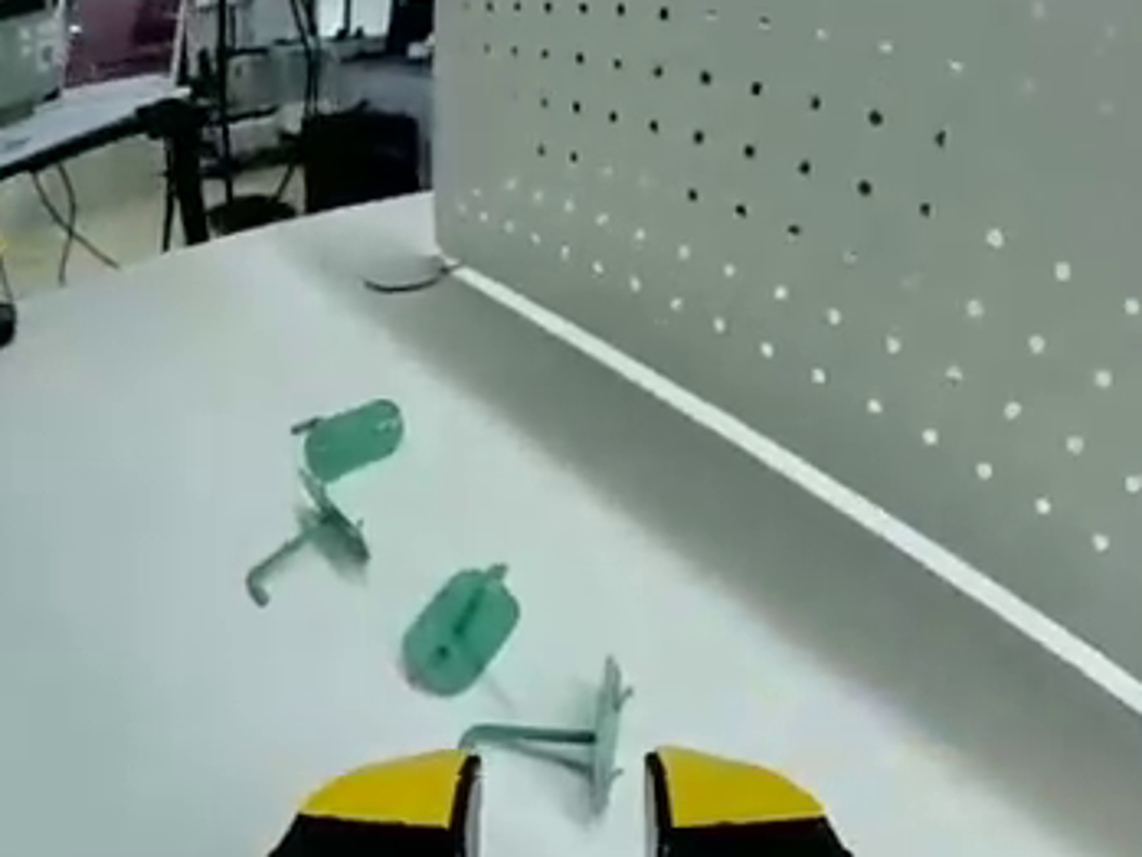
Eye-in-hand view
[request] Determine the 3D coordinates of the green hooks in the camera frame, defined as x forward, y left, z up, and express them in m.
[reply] (0.202, 0.032, -0.058)
